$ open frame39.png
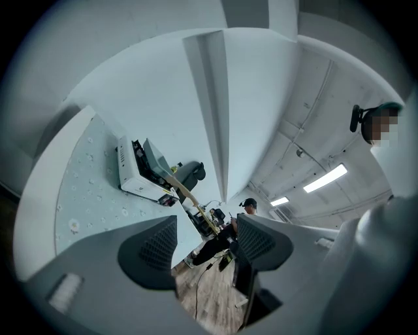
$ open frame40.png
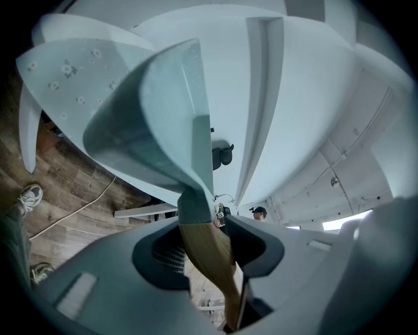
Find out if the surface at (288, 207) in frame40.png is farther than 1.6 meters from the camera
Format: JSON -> {"answer": true}
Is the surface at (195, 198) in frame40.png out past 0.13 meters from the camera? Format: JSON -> {"answer": false}
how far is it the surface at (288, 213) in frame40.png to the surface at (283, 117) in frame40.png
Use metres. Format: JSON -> {"answer_m": 3.647}
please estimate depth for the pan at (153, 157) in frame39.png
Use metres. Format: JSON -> {"answer_m": 0.340}
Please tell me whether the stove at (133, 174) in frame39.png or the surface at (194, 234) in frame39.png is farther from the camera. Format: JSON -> {"answer": "surface at (194, 234) in frame39.png"}
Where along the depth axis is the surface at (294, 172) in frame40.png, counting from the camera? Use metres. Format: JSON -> {"answer_m": 1.955}
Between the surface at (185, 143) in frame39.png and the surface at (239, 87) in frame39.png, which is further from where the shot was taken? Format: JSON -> {"answer": "surface at (185, 143) in frame39.png"}
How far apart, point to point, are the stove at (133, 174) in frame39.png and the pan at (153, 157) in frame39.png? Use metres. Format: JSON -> {"answer_m": 0.118}
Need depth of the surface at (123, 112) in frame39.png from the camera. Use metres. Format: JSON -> {"answer_m": 0.396}
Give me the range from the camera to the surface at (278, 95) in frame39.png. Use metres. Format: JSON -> {"answer_m": 0.961}
